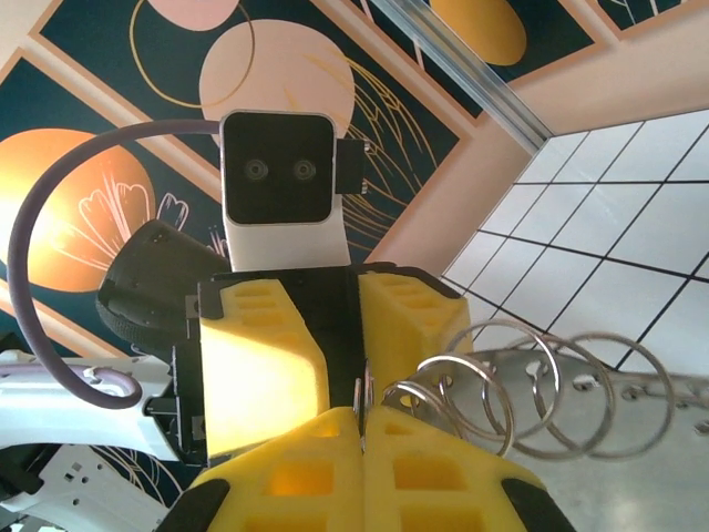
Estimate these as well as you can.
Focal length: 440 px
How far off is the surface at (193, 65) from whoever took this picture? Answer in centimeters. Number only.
68.9
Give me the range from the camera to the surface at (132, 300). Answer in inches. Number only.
8.8
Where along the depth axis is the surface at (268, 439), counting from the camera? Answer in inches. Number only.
3.9
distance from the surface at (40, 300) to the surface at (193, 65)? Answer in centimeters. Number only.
45.4
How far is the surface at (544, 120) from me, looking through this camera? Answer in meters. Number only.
0.752
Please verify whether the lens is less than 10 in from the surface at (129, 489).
no
